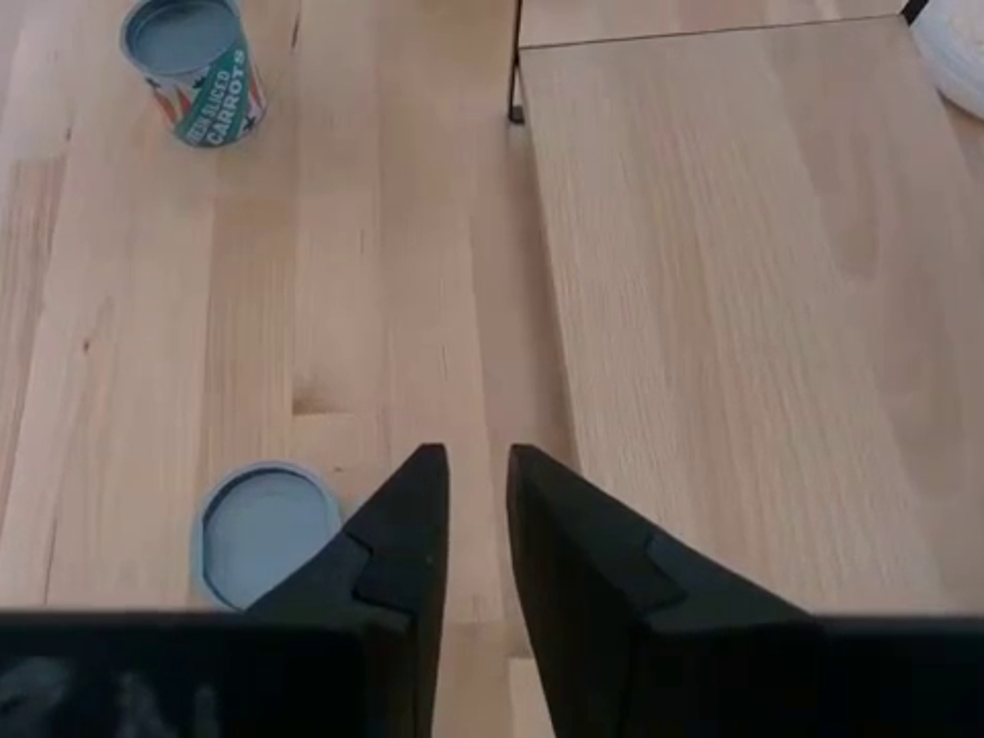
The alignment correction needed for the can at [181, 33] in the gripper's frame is 132 millimeters left and 97 millimeters up.
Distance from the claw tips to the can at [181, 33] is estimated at 326 millimeters.
